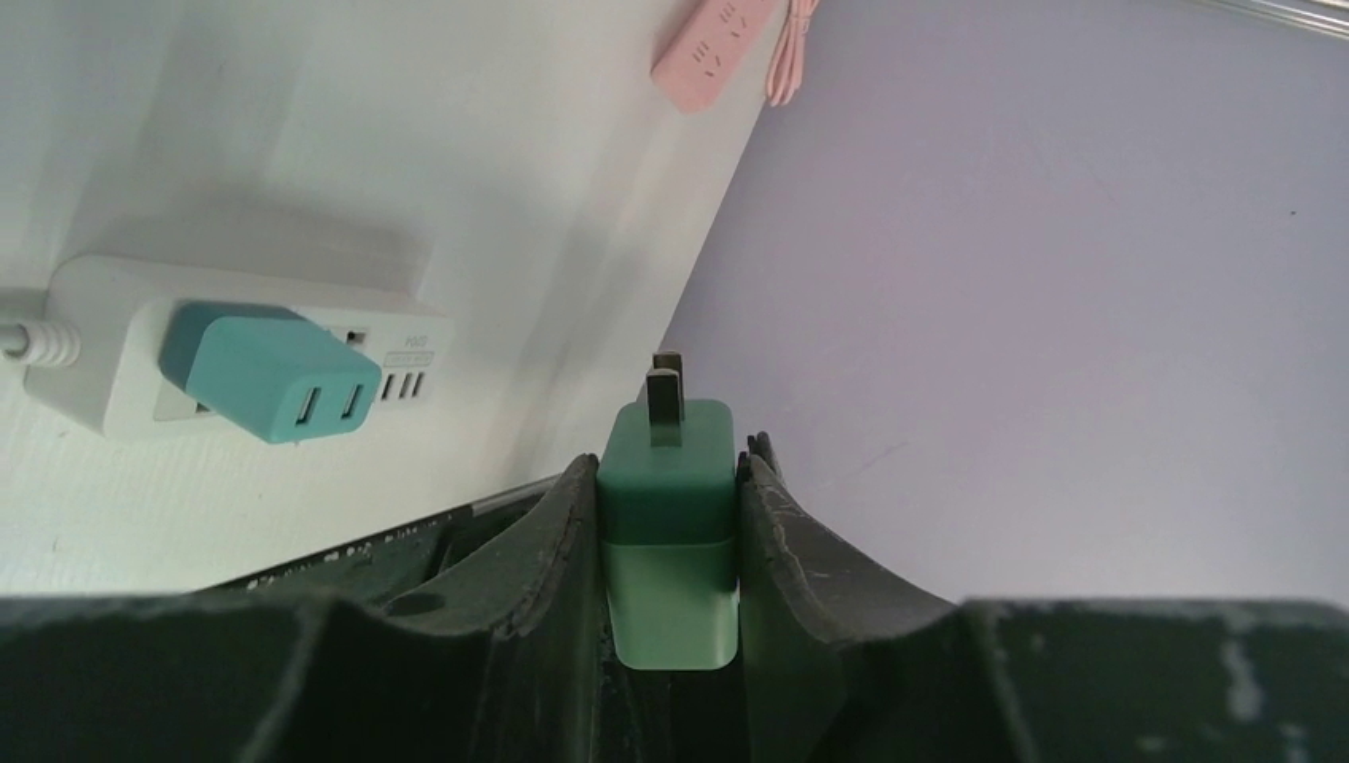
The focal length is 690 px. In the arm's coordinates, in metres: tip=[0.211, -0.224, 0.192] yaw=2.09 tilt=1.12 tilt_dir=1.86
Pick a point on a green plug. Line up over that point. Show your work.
Green plug: at (667, 464)
Going straight down, the gripper lands at: (75, 187)
Offset right in the image ≈ -0.007 m (as if seen from straight overhead; perspective puts the point's pixel right of the landing spot)
Offset up in the image ≈ 0.021 m (as if seen from straight overhead; perspective puts the point's pixel below the landing spot)
Image right, in the arm's axes = (cos(yaw), sin(yaw)) = (cos(2.09), sin(2.09)) = (-0.496, 0.868)
Image up, in the arm's axes = (-sin(yaw), cos(yaw)) = (-0.868, -0.496)
Move = offset right × image right + offset up × image up = -0.007 × (-0.496, 0.868) + 0.021 × (-0.868, -0.496) = (-0.015, -0.016) m
Target = tip + move = (0.211, -0.224) + (-0.015, -0.016) = (0.196, -0.240) m
Distance to move = √((-0.015)² + (-0.016)²) = 0.022 m
Lined up before moving (within 0.02 m)? 0.022 ≥ 0.02, so no
